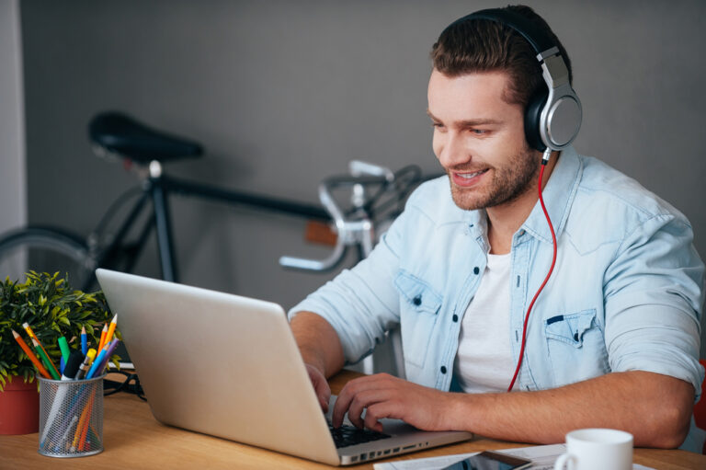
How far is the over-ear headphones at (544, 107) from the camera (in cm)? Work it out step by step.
Edges: (486, 9), (569, 146)
Real size: about 21.8 cm
Apparent size = sqrt((569 - 486)^2 + (146 - 9)^2) = 160 px
Focal length: about 3030 px
Depth = focal length * real size / apparent size = 3030 * 21.8 / 160 = 412.8 cm
